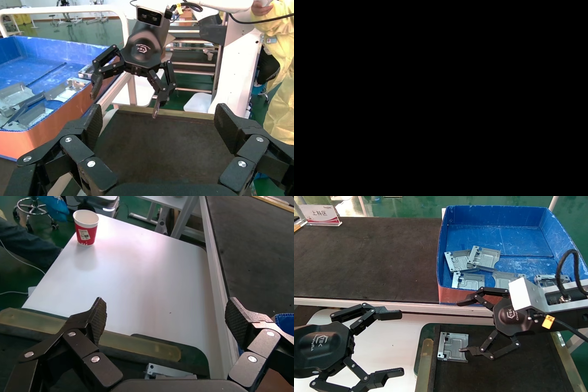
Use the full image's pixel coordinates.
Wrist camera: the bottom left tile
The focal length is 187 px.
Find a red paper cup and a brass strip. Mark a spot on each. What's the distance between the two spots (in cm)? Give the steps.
Red paper cup: pixel (86, 226), depth ≈ 64.1 cm
Brass strip: pixel (118, 342), depth ≈ 45.9 cm
Offset in the image plane ≈ 38.1 cm
Depth offset = 64.1 - 45.9 = 18.2 cm
Distance = √(offset in the image plane² + depth offset²) = √(38.1² + 18.2²) = 42.2 cm
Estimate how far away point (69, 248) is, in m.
0.693
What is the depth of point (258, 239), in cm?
62.0
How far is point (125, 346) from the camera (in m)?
0.460
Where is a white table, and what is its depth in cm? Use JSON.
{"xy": [141, 281], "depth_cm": 68.9}
